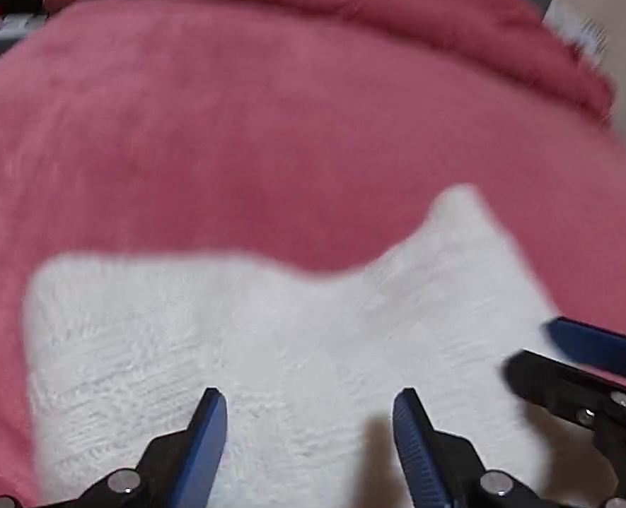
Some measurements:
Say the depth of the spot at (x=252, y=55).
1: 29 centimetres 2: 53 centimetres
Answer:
2
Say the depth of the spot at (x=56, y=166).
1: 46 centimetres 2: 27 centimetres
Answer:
2
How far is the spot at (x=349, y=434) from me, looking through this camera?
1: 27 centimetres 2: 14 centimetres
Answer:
2
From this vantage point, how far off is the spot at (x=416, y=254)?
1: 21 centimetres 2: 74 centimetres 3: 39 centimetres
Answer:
1
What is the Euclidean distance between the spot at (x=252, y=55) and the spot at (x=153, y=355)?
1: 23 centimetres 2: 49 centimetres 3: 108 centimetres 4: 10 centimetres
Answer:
2
